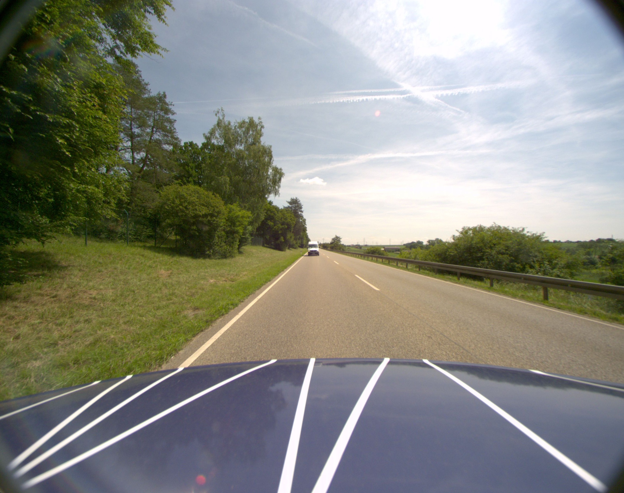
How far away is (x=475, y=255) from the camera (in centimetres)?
1270

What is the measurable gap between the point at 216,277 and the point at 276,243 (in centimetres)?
5097

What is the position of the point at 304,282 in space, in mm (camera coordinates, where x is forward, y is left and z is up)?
(10340, 415, -1585)

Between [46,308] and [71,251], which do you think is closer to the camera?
[46,308]

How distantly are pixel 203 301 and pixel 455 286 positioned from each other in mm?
10245

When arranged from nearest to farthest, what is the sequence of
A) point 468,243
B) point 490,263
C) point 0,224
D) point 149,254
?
point 0,224 → point 490,263 → point 468,243 → point 149,254

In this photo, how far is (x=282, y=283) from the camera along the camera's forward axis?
10213 millimetres

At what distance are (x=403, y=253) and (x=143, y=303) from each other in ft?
81.9

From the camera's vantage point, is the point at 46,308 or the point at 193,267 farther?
the point at 193,267

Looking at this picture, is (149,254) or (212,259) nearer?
(149,254)

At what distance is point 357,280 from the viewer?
10.2 m

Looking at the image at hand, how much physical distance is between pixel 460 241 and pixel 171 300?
53.6 feet

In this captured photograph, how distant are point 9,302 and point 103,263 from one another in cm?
516

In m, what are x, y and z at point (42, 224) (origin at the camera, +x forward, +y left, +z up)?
(6.16, 7.63, 0.70)

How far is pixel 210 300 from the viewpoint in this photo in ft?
23.7

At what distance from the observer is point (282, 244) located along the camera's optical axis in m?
58.5

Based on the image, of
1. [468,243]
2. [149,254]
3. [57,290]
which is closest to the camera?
[57,290]

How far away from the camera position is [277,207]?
60705mm

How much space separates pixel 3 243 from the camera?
483cm

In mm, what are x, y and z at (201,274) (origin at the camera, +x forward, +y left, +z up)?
(12334, 6288, -1419)

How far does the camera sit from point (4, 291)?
5.30 metres

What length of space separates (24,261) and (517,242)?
2195cm

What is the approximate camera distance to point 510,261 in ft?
37.3
